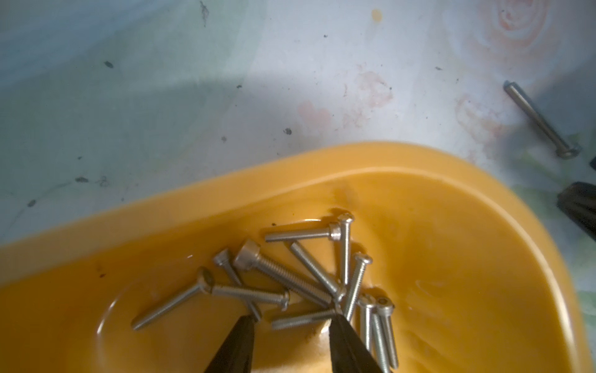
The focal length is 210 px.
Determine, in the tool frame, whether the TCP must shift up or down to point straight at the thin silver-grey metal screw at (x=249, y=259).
Up.

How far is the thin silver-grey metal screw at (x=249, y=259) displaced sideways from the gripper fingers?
Left: 1.9 cm.

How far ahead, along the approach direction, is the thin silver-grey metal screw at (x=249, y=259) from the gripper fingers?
0.8 cm.

